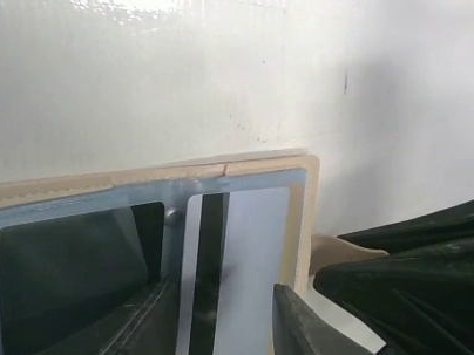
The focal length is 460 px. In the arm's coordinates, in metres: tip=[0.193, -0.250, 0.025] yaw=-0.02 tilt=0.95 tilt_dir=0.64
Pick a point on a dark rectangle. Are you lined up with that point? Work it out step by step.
Dark rectangle: at (72, 274)
Spot straight below the gripper: (196, 278)
Gap right in the picture ≈ -0.041 m
Gap up in the picture ≈ 0.013 m
Picture right, in the arm's axes = (cos(yaw), sin(yaw)) = (cos(-0.02), sin(-0.02)) = (1.000, -0.020)
Picture up, in the arm's axes = (-sin(yaw), cos(yaw)) = (0.020, 1.000)
Move = gap right × picture right + gap up × picture up = -0.041 × (1.000, -0.020) + 0.013 × (0.020, 1.000) = (-0.041, 0.014) m
New position = tip + move = (0.193, -0.250) + (-0.041, 0.014) = (0.152, -0.236) m
Length of the move = √((-0.041)² + 0.014²) = 0.043 m
Lined up (within 0.02 m)? 0.043 ≥ 0.02, so no
